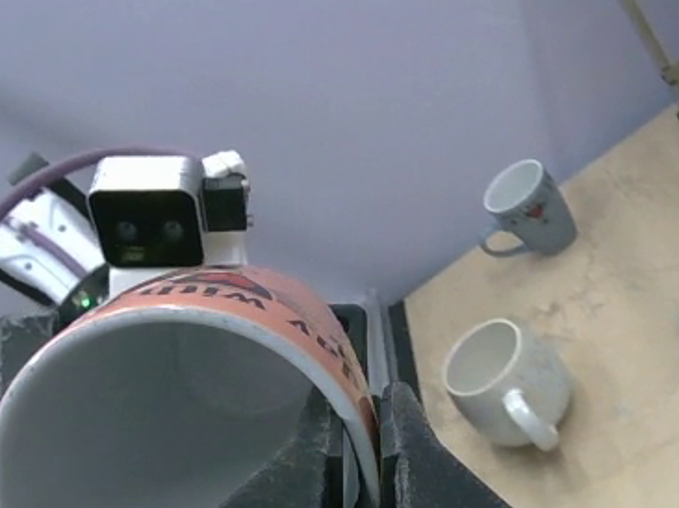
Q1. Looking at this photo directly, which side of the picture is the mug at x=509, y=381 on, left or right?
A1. right

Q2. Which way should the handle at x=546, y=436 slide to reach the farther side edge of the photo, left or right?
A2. left

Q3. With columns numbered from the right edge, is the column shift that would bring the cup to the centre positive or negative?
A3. positive

